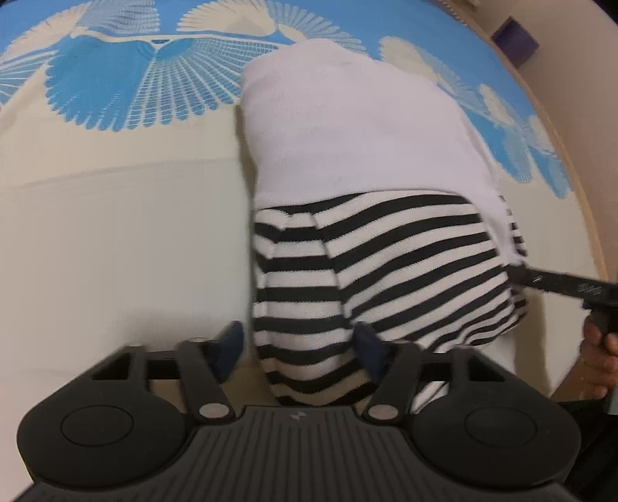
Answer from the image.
Operator: How far is the bedspread at column 115, row 239 to the point at column 460, row 276? [inches] Answer in a sentence.
Robot: The actual distance between the bedspread at column 115, row 239 and the point at column 460, row 276 is close to 8.7 inches.
Operator: How far is the folded garment at column 359, row 162 to the point at column 405, row 423? [inches] Answer in a sentence.
Robot: The actual distance between the folded garment at column 359, row 162 and the point at column 405, row 423 is close to 5.0 inches.
Operator: How far is the point at column 91, row 273 to the point at column 355, row 131? [inches] Answer in a sentence.
Robot: The actual distance between the point at column 91, row 273 and the point at column 355, row 131 is close to 7.3 inches.
Operator: How far is the point at column 321, row 32 to the point at column 337, row 226? [inches] Answer in a sentence.
Robot: The actual distance between the point at column 321, row 32 and the point at column 337, row 226 is close to 14.3 inches.
Operator: Report the depth value at the folded garment at column 359, row 162. [inches] Answer in a sentence.
Robot: Looking through the camera, the folded garment at column 359, row 162 is about 5.7 inches away.
Operator: Give the depth of the bedspread at column 115, row 239 relative to the camera. [inches] Answer in a sentence.
Robot: The depth of the bedspread at column 115, row 239 is 6.3 inches.
Operator: From the camera's point of view, which is nearer: the point at column 405, row 423 or the point at column 91, row 273? Answer in a sentence.
Robot: The point at column 405, row 423 and the point at column 91, row 273 differ in depth, and the closer of them is the point at column 405, row 423.
Operator: The point at column 309, row 262 and the point at column 321, row 32: which of them is farther from the lens? Answer in a sentence.
Robot: Of the point at column 309, row 262 and the point at column 321, row 32, the more distant from the viewpoint is the point at column 321, row 32.
